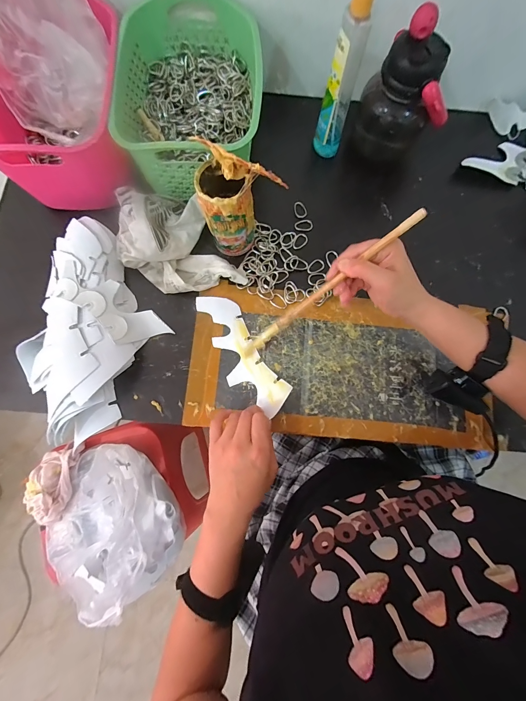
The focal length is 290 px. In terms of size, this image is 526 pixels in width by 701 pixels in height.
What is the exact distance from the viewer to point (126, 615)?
1.00m

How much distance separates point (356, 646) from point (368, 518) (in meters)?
0.09

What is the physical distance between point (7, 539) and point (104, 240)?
4.083 feet

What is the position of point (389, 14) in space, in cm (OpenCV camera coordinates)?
(20.4, -54.1, 46.9)

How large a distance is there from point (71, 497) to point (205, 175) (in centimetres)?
64.9

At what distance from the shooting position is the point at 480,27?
465 mm

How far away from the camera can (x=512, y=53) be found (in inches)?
18.68

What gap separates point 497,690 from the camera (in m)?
0.35

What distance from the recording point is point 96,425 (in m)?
0.41

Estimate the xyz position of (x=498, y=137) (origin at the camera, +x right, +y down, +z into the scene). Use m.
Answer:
(0.429, -0.389, 0.531)

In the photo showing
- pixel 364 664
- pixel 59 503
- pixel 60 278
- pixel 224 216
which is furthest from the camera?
pixel 59 503

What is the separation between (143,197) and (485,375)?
1.639ft

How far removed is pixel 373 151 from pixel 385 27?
7.65 inches

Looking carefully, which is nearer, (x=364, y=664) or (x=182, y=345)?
(x=364, y=664)

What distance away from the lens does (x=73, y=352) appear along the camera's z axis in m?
0.37

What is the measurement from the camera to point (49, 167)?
42.5 cm

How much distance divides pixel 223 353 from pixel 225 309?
0.07 metres

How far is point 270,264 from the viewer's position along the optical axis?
1.487 feet

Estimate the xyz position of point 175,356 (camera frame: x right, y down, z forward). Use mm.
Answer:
(-127, 8, 423)

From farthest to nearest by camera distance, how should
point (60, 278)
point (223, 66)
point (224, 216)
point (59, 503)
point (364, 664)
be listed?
point (59, 503) → point (223, 66) → point (60, 278) → point (224, 216) → point (364, 664)

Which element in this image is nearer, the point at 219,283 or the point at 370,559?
the point at 370,559

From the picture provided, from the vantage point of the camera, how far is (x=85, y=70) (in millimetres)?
393
